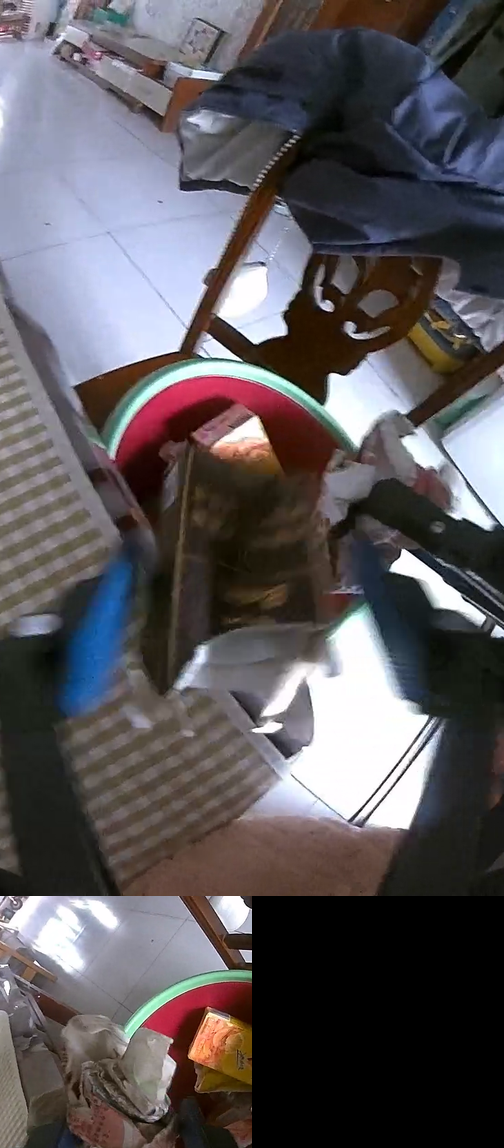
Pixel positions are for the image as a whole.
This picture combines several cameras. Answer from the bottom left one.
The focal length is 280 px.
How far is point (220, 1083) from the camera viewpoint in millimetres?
321

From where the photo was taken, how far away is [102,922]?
7.238ft

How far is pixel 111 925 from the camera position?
206.4 centimetres

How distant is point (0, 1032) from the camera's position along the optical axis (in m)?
0.417

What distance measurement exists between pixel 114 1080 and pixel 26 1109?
202mm

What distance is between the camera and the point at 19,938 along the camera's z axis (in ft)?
11.489

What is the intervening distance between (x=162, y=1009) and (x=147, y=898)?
178.3 cm

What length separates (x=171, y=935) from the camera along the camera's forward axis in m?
1.508

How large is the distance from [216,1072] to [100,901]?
247.6cm

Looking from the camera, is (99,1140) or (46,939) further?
(46,939)

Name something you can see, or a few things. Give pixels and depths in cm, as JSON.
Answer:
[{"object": "yellow snack box", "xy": [243, 1056], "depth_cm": 29.0}]

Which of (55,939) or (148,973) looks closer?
(148,973)

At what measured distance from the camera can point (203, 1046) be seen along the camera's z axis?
0.988 feet

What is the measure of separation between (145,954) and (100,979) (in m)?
0.368

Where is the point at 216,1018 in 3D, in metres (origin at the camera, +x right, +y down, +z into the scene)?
(0.096, -0.004, 0.291)

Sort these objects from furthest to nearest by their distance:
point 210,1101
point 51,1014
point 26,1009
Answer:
1. point 51,1014
2. point 26,1009
3. point 210,1101

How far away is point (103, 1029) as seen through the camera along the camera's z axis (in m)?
0.121

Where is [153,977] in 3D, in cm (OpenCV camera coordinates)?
(14.3, -23.2, 145.0)
